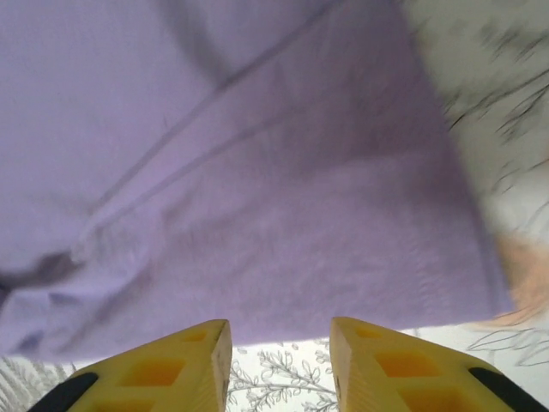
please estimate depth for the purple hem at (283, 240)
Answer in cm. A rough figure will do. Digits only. 15
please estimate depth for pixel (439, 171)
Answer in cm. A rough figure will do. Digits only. 12
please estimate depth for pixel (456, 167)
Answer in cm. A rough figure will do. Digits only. 12
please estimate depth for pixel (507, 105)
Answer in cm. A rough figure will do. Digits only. 11
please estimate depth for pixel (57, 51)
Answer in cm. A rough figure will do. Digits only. 18
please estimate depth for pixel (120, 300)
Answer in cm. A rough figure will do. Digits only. 21
